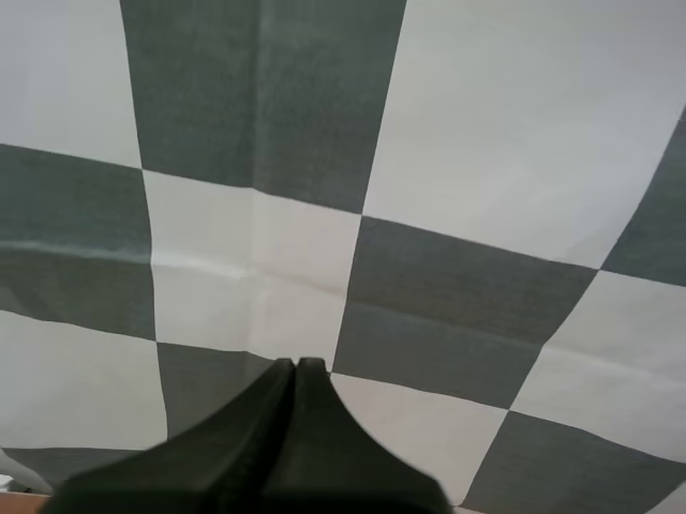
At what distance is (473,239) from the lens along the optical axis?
258mm

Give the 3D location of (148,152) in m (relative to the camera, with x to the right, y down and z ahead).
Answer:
(-0.124, -0.069, 0.261)

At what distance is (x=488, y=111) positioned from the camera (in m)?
0.220

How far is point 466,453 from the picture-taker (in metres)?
0.387

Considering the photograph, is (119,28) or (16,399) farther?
(16,399)

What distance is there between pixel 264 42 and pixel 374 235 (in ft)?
0.412

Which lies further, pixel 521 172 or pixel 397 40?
pixel 521 172

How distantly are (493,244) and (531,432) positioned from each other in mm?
201

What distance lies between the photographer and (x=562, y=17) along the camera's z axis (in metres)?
0.198

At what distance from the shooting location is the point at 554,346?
0.303 metres

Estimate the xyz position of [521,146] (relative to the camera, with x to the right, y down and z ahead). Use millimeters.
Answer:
(97, -63, 227)

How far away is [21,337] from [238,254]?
23.5 centimetres

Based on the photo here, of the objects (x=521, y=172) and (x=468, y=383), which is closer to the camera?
(x=521, y=172)

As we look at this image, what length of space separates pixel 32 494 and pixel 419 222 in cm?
52.4

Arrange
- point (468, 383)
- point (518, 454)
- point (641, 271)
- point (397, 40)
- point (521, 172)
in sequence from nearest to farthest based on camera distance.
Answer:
point (397, 40)
point (521, 172)
point (641, 271)
point (468, 383)
point (518, 454)

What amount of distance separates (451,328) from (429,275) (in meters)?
0.052

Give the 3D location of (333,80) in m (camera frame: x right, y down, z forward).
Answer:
(-0.006, -0.096, 0.220)

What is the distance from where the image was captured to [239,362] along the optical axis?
362 millimetres

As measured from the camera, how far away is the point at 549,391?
0.330m

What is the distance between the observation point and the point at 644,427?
0.330m

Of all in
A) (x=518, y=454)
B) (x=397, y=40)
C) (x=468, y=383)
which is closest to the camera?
(x=397, y=40)

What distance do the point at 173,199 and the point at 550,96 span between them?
0.775 feet

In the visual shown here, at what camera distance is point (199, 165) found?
10.25 inches
